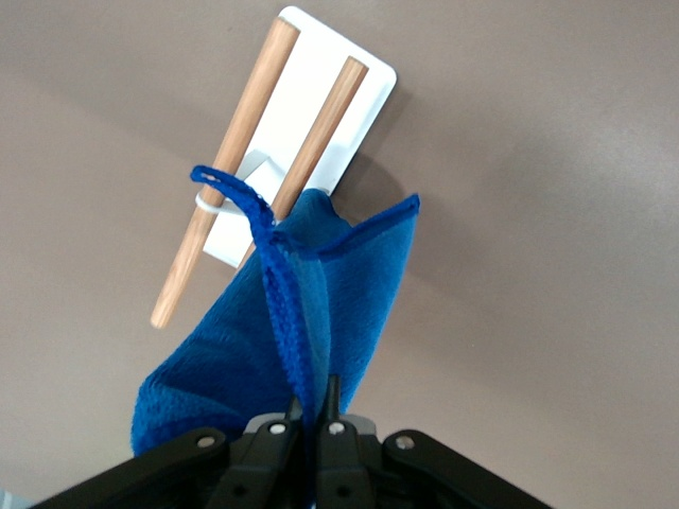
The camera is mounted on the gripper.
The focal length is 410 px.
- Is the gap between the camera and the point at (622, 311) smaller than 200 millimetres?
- No
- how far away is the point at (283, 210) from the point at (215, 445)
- 201 millimetres or so.
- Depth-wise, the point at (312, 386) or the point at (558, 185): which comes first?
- The point at (312, 386), by the look of it.
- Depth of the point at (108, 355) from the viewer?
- Depth: 518 millimetres.
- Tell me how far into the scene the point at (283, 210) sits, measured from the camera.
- It's about 292 millimetres away.
